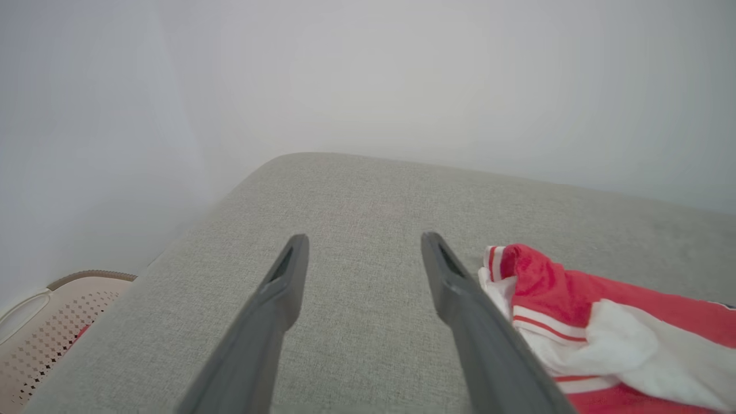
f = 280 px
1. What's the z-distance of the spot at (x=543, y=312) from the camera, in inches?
~7.9 inches.
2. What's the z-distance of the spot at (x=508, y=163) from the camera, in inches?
~23.9 inches.
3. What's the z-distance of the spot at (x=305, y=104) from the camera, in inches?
~24.8 inches.
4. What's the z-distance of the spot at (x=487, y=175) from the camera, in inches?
~15.4 inches.
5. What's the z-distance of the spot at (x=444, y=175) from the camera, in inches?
~15.6 inches.
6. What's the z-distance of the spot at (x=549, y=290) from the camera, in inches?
~8.3 inches.
